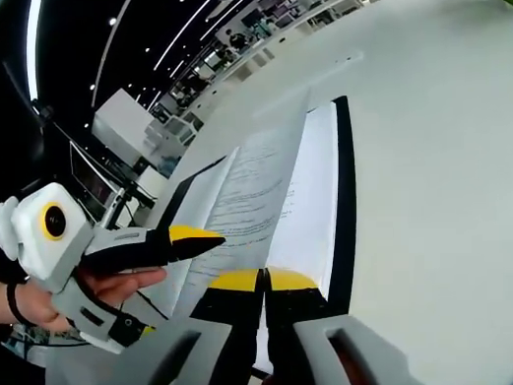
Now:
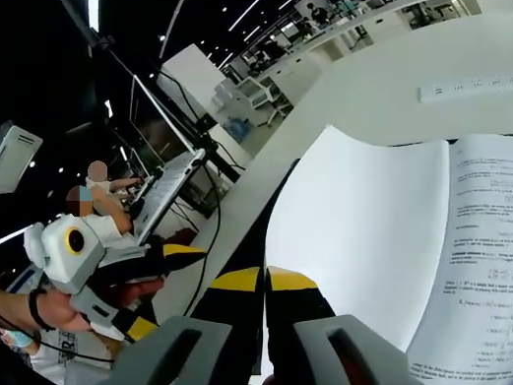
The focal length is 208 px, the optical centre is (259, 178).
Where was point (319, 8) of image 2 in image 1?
[237, 34]
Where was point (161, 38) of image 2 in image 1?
[92, 87]
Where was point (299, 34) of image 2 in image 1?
[221, 63]
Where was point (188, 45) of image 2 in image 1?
[117, 90]
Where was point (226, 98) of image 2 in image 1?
[158, 139]
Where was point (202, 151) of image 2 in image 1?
[122, 189]
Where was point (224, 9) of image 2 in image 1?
[147, 49]
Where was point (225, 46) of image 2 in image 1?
[153, 86]
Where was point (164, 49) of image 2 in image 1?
[95, 98]
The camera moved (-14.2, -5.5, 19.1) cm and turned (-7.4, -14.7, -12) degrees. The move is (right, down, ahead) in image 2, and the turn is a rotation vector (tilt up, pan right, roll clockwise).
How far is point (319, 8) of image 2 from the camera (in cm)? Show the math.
Same point in image 1: (237, 34)
Lens distortion: too large to triangulate
Estimated depth ~ 370.3 cm
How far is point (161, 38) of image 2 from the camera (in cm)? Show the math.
Same point in image 1: (92, 87)
Lens distortion: too large to triangulate
Estimated depth ~ 300.0 cm
